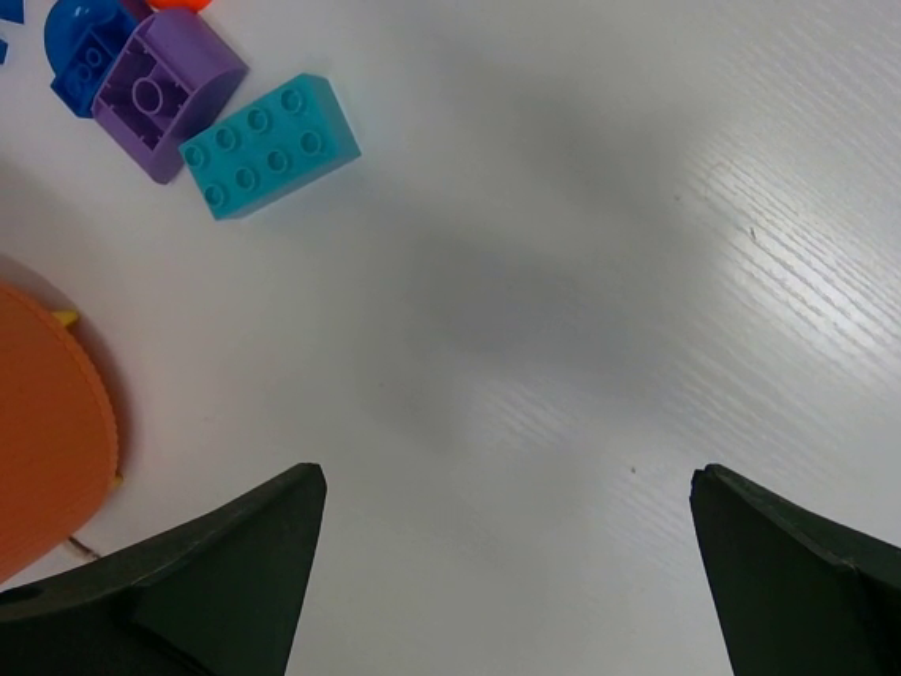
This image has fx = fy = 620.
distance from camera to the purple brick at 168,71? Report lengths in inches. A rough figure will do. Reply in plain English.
The purple brick at 168,71 lies at roughly 9 inches from the camera.
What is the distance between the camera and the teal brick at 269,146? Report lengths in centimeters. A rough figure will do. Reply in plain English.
Relative to the camera, the teal brick at 269,146 sits at a depth of 24 centimeters.
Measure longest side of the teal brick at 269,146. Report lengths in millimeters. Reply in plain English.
The longest measurement of the teal brick at 269,146 is around 66 millimeters.
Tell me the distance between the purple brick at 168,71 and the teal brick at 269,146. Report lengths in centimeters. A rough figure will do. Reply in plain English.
The 3D distance between the purple brick at 168,71 and the teal brick at 269,146 comes to 5 centimeters.
